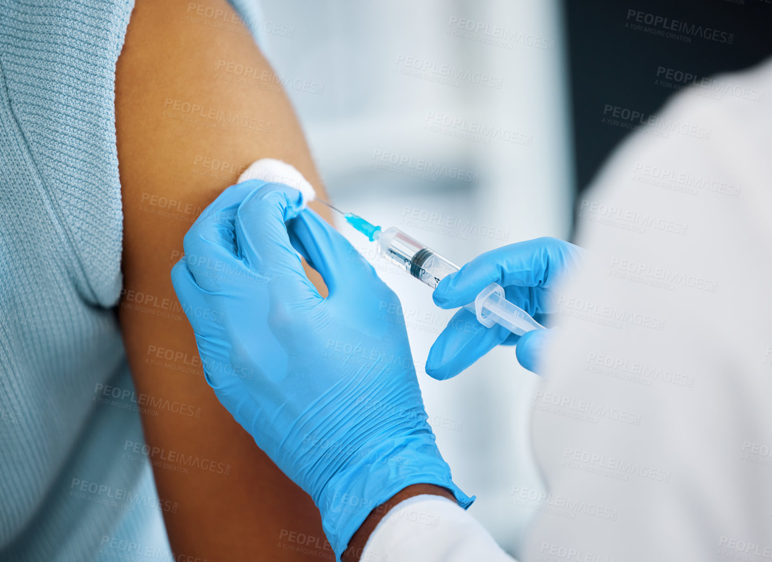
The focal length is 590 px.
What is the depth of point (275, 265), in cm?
26.4
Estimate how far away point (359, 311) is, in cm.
27.8
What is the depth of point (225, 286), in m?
0.26
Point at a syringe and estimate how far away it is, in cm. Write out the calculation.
Position in the image: (439, 270)
Edge pixels: (317, 198), (537, 329)
Size in the image = sqrt((537 - 317)^2 + (329 - 198)^2) = 256 px
Actual size: about 12.5 cm
Distance = focal length * actual size / size in the image = 590 * 12.5 / 256 = 28.8 cm
